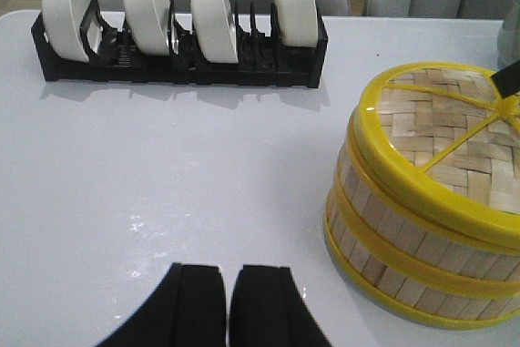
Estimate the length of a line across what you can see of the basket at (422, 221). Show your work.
True size ≈ 24.4 cm
Edges: (422, 63), (422, 321)
Apparent size = 321 - 63 = 258 px
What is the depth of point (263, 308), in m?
0.096
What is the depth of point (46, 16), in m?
0.594
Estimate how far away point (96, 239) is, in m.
0.464
